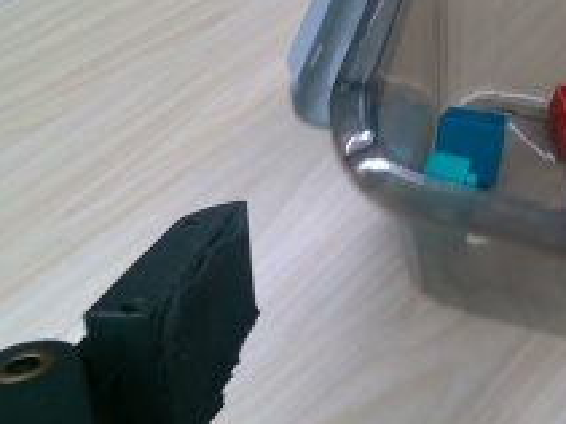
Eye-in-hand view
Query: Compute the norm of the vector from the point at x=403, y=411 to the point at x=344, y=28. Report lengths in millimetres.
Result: Approx. 158 mm.
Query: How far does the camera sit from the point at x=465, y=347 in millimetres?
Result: Approx. 250 mm.
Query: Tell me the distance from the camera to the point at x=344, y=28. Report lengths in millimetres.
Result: Approx. 198 mm.
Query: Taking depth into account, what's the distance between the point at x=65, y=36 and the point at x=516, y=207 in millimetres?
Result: Approx. 328 mm.
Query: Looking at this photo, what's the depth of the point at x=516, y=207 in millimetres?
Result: Approx. 139 mm.
